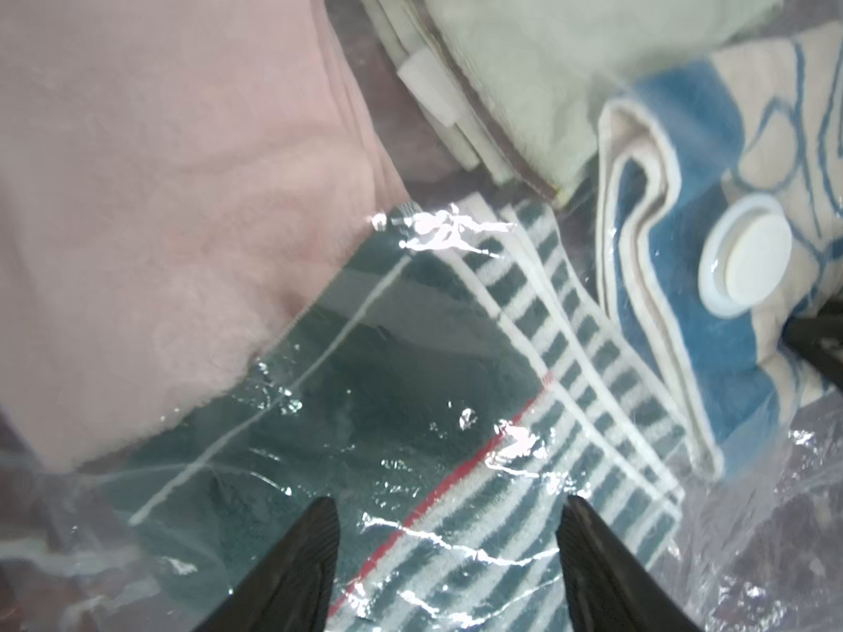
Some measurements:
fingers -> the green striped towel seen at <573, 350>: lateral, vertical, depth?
Measured from the fingertips in the gripper frame, the green striped towel seen at <573, 350> lies 56 millimeters right, 3 millimeters up and 72 millimeters forward.
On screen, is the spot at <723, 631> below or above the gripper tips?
In the 2D image, the spot at <723, 631> is below the gripper tips.
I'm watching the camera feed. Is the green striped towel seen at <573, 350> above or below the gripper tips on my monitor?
In the photo, the green striped towel seen at <573, 350> is above the gripper tips.
